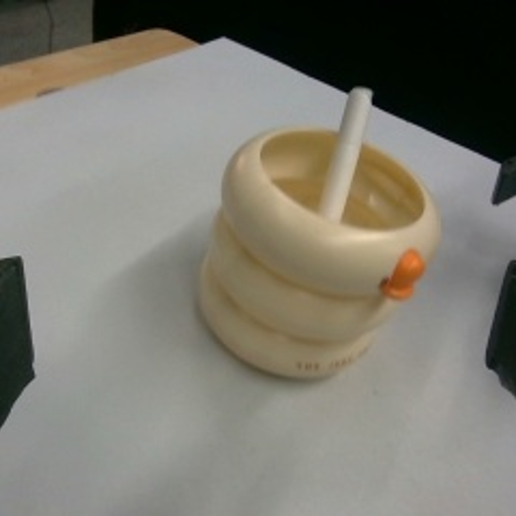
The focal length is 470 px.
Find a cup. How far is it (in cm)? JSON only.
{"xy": [308, 278], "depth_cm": 19.2}
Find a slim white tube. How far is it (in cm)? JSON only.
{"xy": [340, 173], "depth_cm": 22.8}
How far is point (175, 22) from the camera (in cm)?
138.7
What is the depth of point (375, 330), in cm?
22.8
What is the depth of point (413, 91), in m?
1.015
